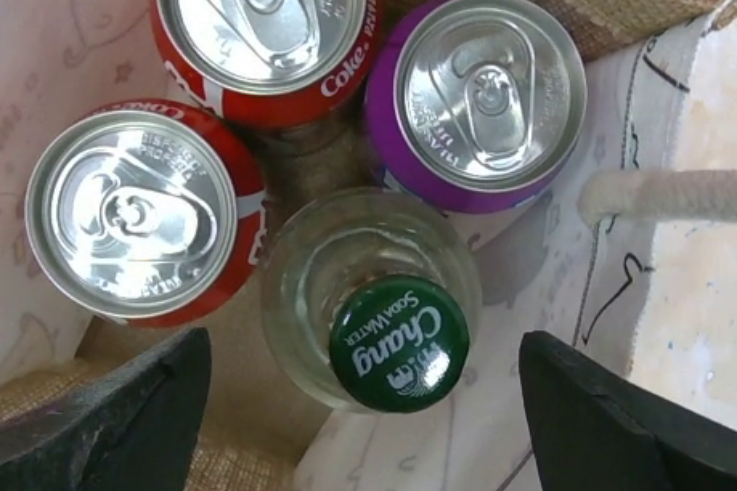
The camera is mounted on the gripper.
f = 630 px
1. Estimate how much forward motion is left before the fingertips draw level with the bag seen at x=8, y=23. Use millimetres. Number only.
63
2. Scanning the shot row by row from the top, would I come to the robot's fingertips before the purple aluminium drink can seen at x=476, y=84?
no
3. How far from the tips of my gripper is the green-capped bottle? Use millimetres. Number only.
35
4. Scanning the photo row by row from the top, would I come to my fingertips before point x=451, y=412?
yes
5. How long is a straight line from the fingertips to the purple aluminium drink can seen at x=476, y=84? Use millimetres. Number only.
75
